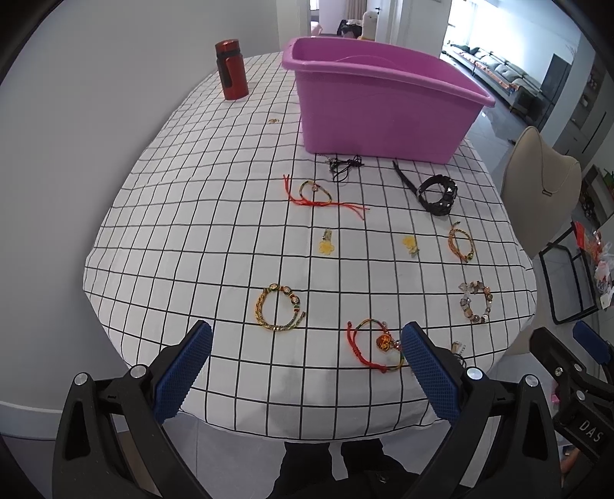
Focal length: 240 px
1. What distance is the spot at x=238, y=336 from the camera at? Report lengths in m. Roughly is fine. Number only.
0.27
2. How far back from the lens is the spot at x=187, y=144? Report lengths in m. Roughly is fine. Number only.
0.45
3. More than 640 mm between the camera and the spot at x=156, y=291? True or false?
False
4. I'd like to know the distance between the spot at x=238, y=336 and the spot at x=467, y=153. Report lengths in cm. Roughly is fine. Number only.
61
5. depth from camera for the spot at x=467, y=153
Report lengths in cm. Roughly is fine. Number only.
44
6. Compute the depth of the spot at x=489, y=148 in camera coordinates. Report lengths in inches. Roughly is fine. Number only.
69
